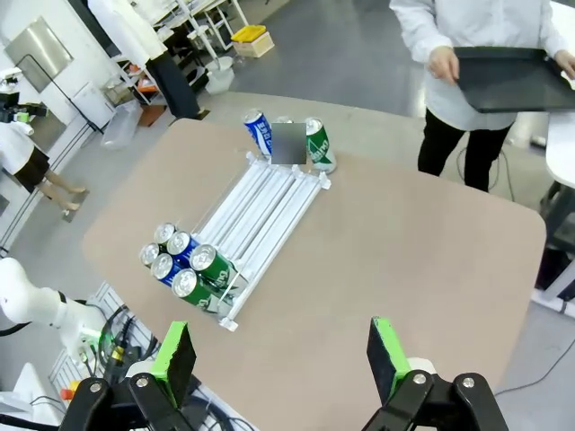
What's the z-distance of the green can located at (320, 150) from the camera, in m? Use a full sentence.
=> Along the camera's viewing axis, the green can located at (320, 150) is 0.669 meters out.
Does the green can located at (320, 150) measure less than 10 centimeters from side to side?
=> yep
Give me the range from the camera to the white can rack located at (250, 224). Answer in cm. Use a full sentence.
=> From where the picture was taken, the white can rack located at (250, 224) is about 72.9 centimeters away.
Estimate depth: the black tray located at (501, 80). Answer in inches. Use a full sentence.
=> The black tray located at (501, 80) sits 24.5 inches from the camera.
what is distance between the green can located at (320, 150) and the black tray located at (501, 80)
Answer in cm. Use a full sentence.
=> The direct distance between the green can located at (320, 150) and the black tray located at (501, 80) works out to 49.5 centimeters.
